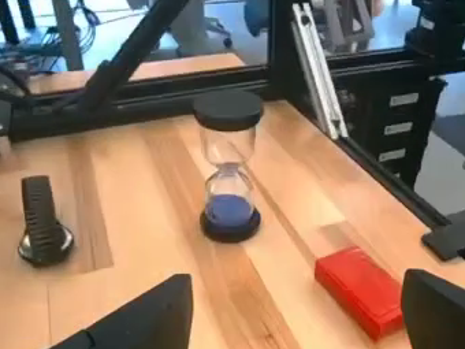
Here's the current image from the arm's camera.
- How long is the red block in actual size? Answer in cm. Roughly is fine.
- approximately 6 centimetres
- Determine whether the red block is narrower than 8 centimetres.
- yes
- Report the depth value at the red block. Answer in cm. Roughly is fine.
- approximately 27 centimetres
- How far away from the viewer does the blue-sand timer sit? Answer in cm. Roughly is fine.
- approximately 30 centimetres
